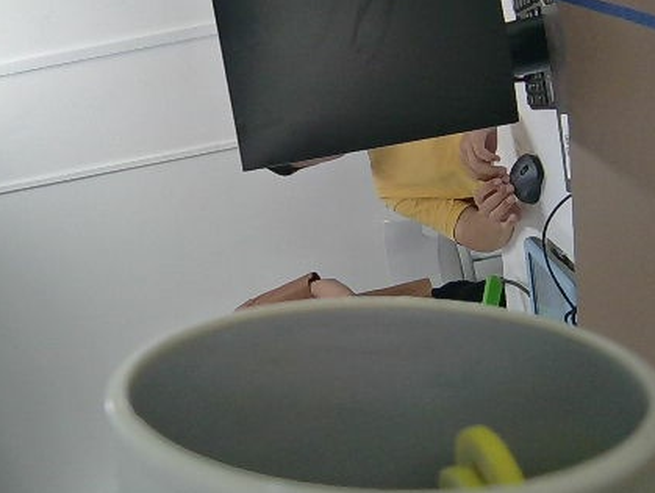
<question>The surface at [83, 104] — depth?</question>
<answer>260.3 centimeters</answer>
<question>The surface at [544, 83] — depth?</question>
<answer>104.9 centimeters</answer>
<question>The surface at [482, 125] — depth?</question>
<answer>80.9 centimeters</answer>
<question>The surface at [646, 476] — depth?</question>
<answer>9.9 centimeters</answer>
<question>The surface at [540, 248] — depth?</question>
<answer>121.5 centimeters</answer>
